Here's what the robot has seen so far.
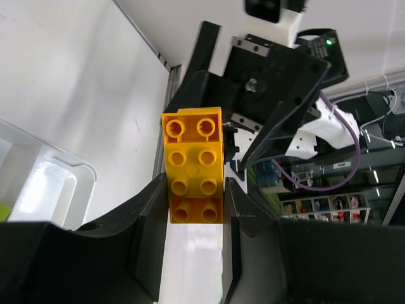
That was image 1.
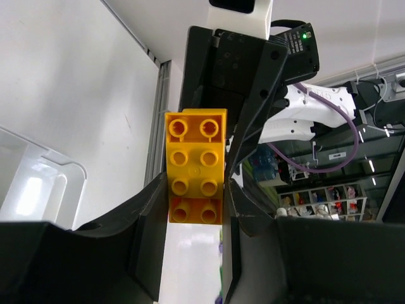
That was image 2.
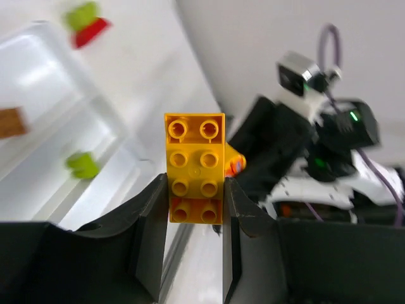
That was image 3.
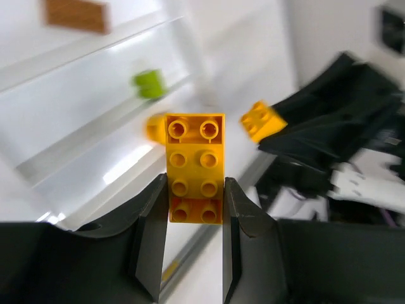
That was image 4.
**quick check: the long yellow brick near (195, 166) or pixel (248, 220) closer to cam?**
pixel (248, 220)

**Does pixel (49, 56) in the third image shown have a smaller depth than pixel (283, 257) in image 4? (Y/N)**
N

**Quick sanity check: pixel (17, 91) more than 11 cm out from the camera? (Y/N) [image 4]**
Y

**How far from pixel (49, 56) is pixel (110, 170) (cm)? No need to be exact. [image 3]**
18 cm

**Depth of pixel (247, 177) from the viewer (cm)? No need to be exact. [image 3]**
29 cm

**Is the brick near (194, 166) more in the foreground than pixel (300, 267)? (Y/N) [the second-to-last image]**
N

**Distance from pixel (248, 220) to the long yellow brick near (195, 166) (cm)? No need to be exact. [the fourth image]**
6 cm

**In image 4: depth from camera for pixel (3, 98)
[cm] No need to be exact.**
23 cm

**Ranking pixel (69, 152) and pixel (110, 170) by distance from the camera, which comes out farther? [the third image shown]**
pixel (110, 170)

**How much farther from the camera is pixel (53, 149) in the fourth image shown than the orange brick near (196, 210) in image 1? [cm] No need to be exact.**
13 cm

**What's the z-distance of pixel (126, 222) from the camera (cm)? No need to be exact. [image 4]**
8 cm

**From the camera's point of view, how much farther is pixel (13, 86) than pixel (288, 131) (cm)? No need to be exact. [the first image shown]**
5 cm

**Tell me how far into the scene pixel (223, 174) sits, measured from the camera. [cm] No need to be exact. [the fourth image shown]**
14 cm

